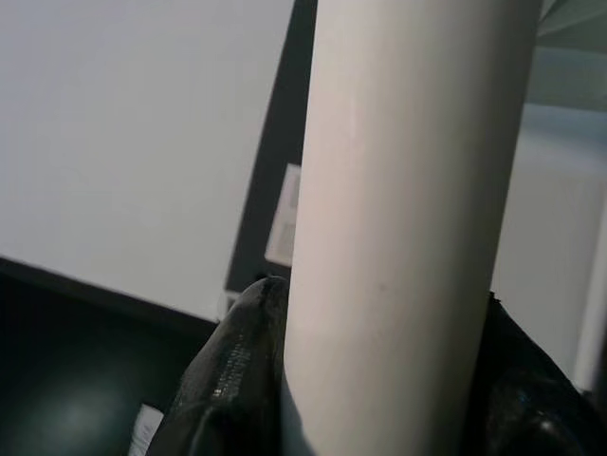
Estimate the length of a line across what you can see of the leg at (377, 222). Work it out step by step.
Physical size ≈ 3.3 cm
Opposite edges: (298, 214), (499, 235)
Size in pixels = √((499 - 298)² + (235 - 214)²) = 202 px
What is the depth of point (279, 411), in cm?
6.4
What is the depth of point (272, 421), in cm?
6.1
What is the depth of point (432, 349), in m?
0.059
